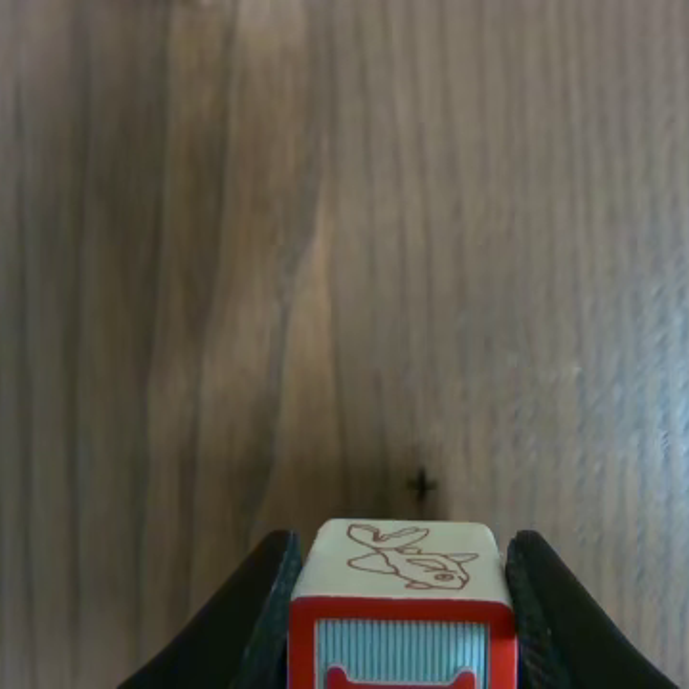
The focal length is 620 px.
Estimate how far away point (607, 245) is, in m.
0.114
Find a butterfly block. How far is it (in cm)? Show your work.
Position in the image: (402, 622)
Endpoints: (291, 603), (510, 603)
Size in the image = 510 - 291 = 219 px
True size ~ 2.7 cm
Depth = focal length * true size / size in the image = 620 * 2.7 / 219 = 7.6 cm
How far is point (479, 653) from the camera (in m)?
0.076
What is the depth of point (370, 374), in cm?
12.4
